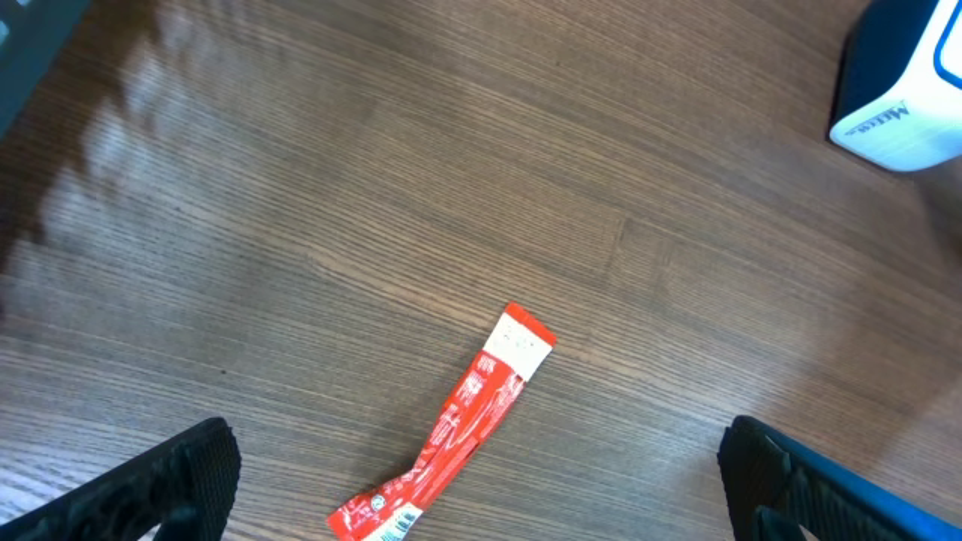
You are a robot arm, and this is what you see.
Q1. Could you work out how far sideways the hand must move to line up with the red packet at (376, 517)? [mm] Leave out the unit. Use signs: + is right.
A1. -51

Q2. Tell me the distance from the camera to the red packet at (376, 517). [mm] Leave out the unit.
A2. 240

Q3. Vertical misalignment, gripper frame, to the red packet at (376, 517): how much and which way? [mm] Leave out the unit. Count down as positive.
A3. 142

